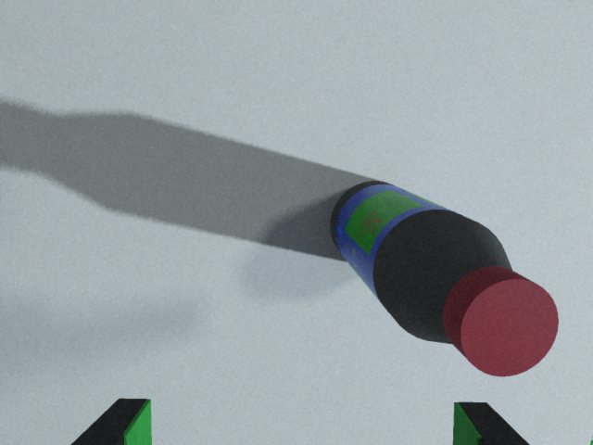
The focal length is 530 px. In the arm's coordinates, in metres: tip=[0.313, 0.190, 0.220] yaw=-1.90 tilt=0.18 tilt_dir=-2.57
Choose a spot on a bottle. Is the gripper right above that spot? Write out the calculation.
Bottle: pixel (444, 277)
Spot straight below the gripper: (257, 254)
Error right in the picture ≈ 0.053 m
Error up in the picture ≈ 0.024 m (measured in the arm's xy plane; from this camera angle, the point appears below the landing spot)
Picture right, in the arm's axes = (cos(yaw), sin(yaw)) = (cos(-1.90), sin(-1.90)) = (-0.323, -0.946)
Picture up, in the arm's axes = (-sin(yaw), cos(yaw)) = (0.946, -0.323)
Move = error right × picture right + error up × picture up = 0.053 × (-0.323, -0.946) + 0.024 × (0.946, -0.323) = (0.006, -0.058) m
New position = tip + move = (0.313, 0.190) + (0.006, -0.058) = (0.319, 0.132) m
Distance to move = √(0.006² + (-0.058)²) = 0.058 m
Lined up (within 0.02 m)? 0.058 ≥ 0.02, so no
